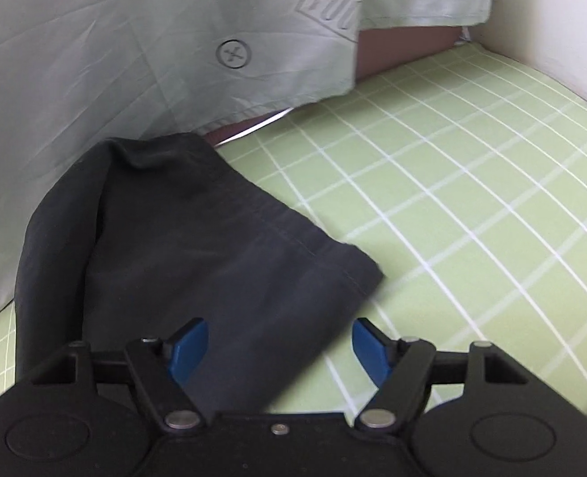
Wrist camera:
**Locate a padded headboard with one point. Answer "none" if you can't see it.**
none

